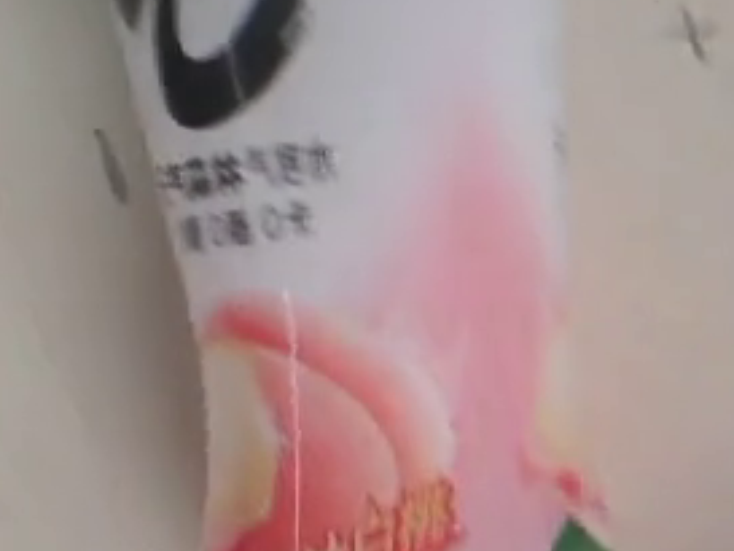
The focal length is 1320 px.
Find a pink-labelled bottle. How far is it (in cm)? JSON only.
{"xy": [361, 417], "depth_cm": 17.8}
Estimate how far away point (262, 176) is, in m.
0.178
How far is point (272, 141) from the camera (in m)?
0.176
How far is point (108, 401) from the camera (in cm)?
24.3
